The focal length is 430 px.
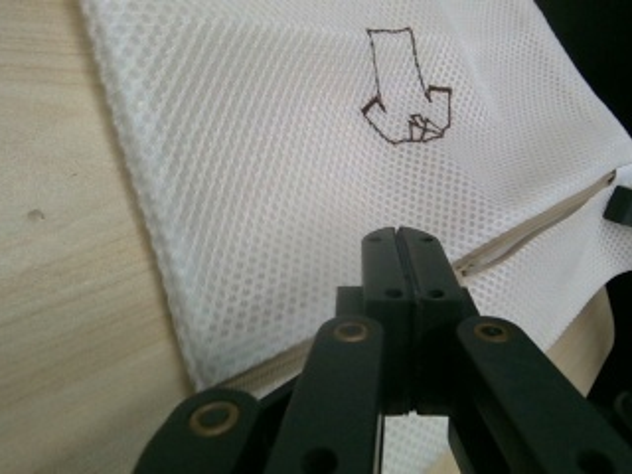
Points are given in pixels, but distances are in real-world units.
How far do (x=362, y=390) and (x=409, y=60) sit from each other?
0.203 metres

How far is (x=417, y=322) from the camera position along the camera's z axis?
3.25 inches

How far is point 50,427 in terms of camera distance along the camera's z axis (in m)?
0.113

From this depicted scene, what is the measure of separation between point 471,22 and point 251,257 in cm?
21.4

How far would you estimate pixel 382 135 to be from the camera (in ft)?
0.663

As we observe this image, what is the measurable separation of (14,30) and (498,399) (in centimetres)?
14.0

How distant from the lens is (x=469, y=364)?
67mm

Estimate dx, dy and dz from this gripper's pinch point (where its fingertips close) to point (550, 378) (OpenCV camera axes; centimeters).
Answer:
(1.4, 1.3, -5.2)

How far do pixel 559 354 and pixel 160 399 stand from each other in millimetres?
291

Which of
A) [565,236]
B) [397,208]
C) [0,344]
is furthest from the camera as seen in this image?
[565,236]

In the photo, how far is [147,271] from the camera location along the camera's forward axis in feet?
0.427

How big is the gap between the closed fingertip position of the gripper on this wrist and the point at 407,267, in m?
0.012

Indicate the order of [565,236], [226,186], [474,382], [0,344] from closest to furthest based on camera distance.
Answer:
[474,382] → [0,344] → [226,186] → [565,236]

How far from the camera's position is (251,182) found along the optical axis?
0.510 ft

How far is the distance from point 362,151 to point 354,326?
0.427 feet

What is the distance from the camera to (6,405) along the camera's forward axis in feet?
0.356

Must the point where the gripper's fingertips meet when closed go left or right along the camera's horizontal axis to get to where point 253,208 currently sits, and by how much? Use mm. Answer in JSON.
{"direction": "left", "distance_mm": 42}

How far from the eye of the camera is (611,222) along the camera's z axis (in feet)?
0.865

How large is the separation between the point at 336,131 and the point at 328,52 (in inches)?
1.39

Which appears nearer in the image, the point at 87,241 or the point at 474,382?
the point at 474,382

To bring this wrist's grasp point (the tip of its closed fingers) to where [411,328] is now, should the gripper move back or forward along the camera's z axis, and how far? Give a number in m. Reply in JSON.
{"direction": "back", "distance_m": 0.028}

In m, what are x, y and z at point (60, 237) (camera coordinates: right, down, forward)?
(-0.066, 0.000, 0.118)

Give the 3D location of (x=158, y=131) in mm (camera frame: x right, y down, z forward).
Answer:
(-48, -33, 137)

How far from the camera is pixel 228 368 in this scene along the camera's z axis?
0.125 m

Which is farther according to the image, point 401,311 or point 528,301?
point 528,301

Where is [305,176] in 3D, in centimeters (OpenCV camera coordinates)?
(-0.4, -2.4, 17.1)

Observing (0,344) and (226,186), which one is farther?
(226,186)
